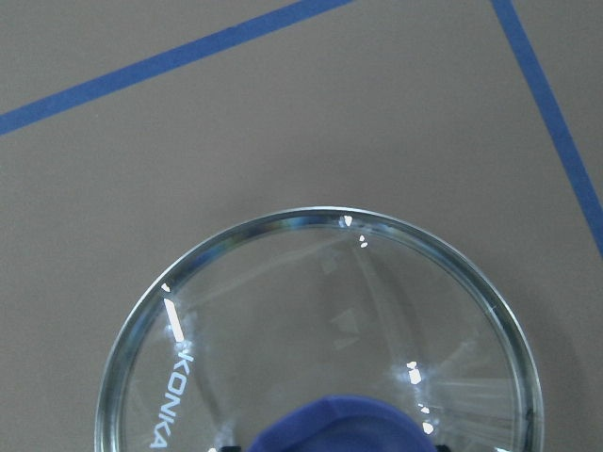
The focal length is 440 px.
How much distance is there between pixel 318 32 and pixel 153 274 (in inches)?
5.90

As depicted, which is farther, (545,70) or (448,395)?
(545,70)

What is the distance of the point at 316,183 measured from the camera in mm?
222

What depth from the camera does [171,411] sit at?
0.667 ft

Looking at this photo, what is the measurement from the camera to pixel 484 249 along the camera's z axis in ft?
0.726

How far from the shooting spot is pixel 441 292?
20.7 cm

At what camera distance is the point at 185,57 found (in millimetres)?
225

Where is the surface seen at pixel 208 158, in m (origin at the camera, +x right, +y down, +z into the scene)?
(-0.047, -0.035, 0.223)

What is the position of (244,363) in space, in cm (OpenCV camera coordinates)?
(-2.7, 6.4, 20.7)

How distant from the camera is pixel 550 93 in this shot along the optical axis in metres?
0.225

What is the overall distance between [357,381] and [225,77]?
16.5 cm

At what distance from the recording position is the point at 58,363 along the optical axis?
21.8 centimetres

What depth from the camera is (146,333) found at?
19.6 cm

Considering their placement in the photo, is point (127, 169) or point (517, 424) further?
point (127, 169)

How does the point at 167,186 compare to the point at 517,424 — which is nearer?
the point at 517,424

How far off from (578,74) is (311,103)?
139mm

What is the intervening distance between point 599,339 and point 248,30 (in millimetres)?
238

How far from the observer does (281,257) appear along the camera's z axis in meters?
0.210

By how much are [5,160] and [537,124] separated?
273mm

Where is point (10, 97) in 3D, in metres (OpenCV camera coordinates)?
(-0.149, -0.067, 0.223)

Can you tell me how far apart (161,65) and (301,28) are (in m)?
0.075
